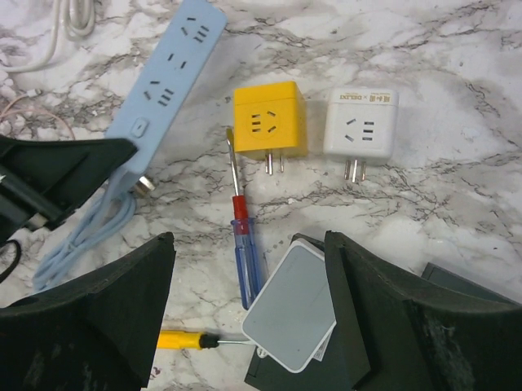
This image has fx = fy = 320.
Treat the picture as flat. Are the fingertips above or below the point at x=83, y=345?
The fingertips appear above the point at x=83, y=345 in the picture.
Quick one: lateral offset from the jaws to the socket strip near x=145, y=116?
Roughly 9.9 centimetres to the left for the socket strip near x=145, y=116.
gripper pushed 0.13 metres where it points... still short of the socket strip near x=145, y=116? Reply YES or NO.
YES
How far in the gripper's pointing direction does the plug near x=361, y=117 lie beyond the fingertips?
13.7 centimetres forward.
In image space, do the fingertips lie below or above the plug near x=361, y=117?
In the image, the fingertips are below the plug near x=361, y=117.
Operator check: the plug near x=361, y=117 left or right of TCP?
Going by the photo, right.
